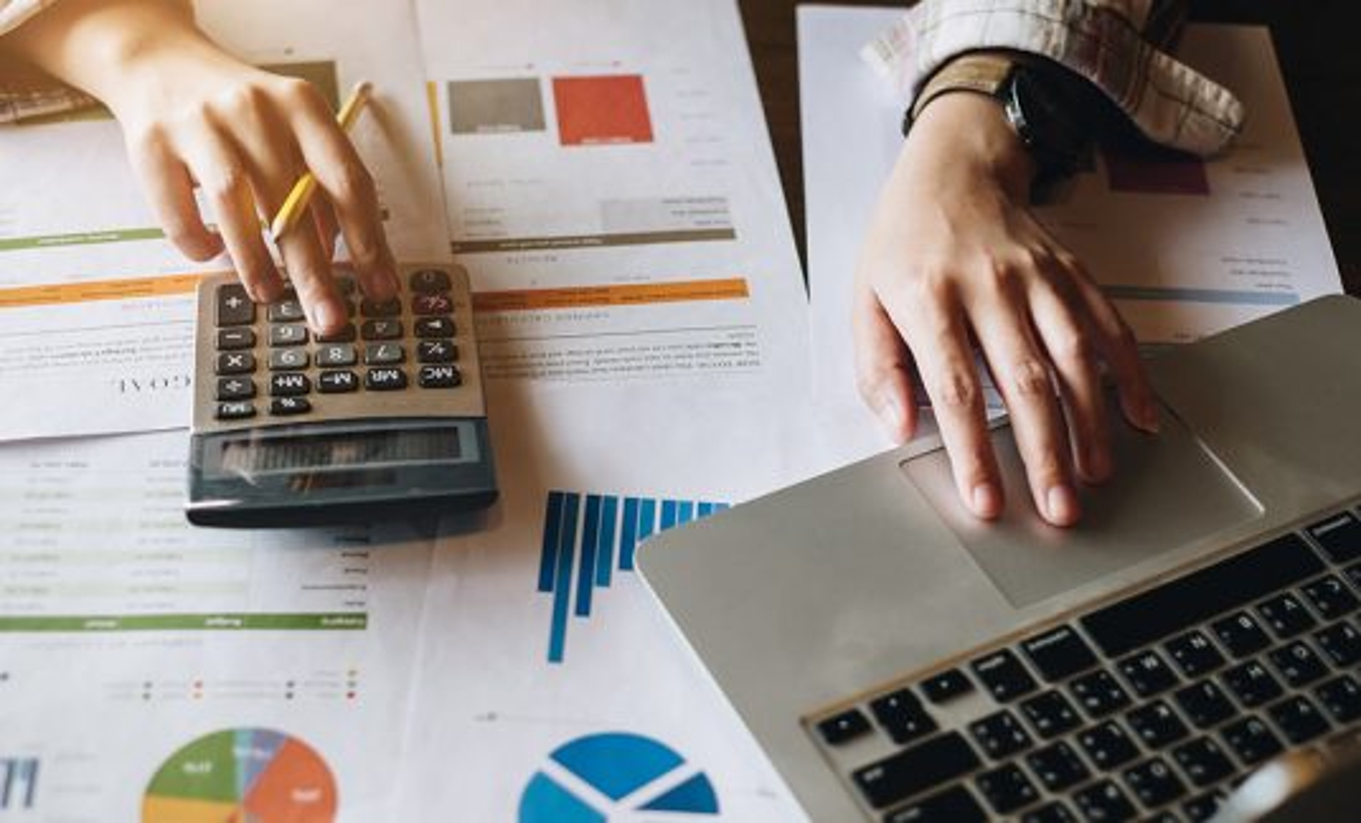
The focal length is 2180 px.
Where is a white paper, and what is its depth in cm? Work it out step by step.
Position in the image: (1095, 219)
Edge pixels: (811, 199), (1319, 214)
Size in pixels = sqrt((1319 - 811)^2 + (214 - 199)^2) = 508 px
True size ≈ 20.0 cm
Distance = focal length * true size / size in pixels = 2180 * 20.0 / 508 = 85.8 cm
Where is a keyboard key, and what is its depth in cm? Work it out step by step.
Position in the image: (1202, 595)
Edge pixels: (1090, 636), (1311, 552)
Size in pixels = sqrt((1311 - 1090)^2 + (636 - 552)^2) = 236 px
True size ≈ 7.6 cm
Distance = focal length * true size / size in pixels = 2180 * 7.6 / 236 = 70.2 cm
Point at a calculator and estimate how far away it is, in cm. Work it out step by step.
Position in the image: (338, 407)
Edge pixels: (194, 425), (481, 387)
Size in pixels = sqrt((481 - 194)^2 + (425 - 387)^2) = 290 px
True size ≈ 9.8 cm
Distance = focal length * true size / size in pixels = 2180 * 9.8 / 290 = 73.7 cm
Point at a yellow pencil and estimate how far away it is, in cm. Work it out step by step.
Position in the image: (308, 181)
Edge pixels: (275, 237), (369, 82)
Size in pixels = sqrt((369 - 275)^2 + (237 - 82)^2) = 181 px
True size ≈ 6.5 cm
Distance = focal length * true size / size in pixels = 2180 * 6.5 / 181 = 78.3 cm
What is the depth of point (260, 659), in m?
0.70
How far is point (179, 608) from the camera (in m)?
0.71
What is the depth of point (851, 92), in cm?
89.4
